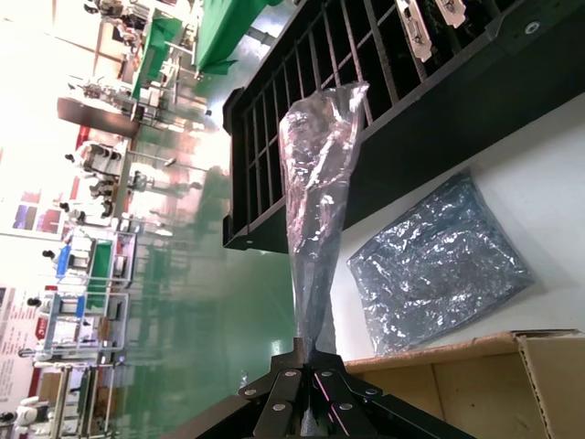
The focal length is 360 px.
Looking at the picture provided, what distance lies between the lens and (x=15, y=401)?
566.0 cm

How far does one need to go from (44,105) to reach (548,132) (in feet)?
25.711

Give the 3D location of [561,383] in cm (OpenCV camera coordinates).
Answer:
(17.4, 10.6, 22.8)

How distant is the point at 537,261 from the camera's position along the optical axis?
359mm

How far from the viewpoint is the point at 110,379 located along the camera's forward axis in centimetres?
572.5

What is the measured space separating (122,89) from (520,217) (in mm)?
6840

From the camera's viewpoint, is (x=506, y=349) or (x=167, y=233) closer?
(x=506, y=349)

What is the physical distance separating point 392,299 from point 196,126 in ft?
16.456

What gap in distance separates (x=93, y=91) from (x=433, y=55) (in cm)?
698.8

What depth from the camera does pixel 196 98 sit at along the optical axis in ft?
17.126

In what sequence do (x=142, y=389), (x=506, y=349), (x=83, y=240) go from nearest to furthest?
(x=506, y=349), (x=142, y=389), (x=83, y=240)

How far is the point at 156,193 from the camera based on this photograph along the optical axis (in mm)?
6325

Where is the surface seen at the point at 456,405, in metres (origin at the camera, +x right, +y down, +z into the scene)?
(0.190, 0.214, 0.405)

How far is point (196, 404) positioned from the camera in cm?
339.3

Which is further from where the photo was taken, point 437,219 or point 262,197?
point 262,197

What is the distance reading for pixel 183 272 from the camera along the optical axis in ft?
14.777

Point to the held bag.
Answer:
[315,183]

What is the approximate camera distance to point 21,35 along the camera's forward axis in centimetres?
595.6

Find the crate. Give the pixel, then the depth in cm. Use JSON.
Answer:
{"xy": [439, 120], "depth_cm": 37.8}
